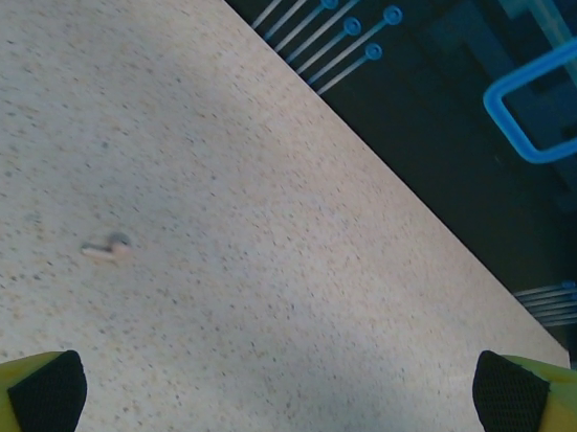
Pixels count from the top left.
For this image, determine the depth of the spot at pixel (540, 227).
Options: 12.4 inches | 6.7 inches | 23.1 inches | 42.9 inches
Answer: 23.1 inches
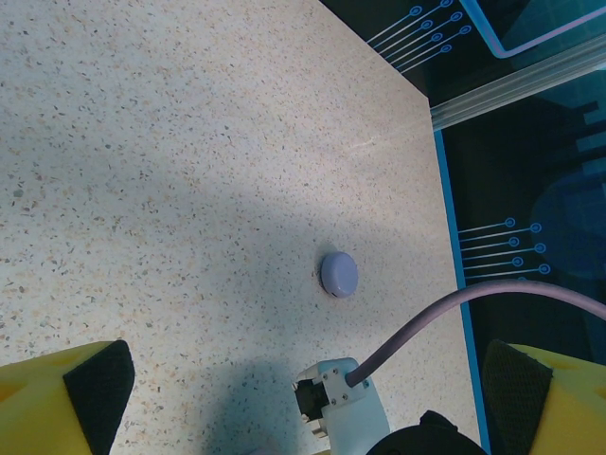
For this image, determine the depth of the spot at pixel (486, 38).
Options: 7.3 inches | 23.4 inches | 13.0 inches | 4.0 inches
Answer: 23.4 inches
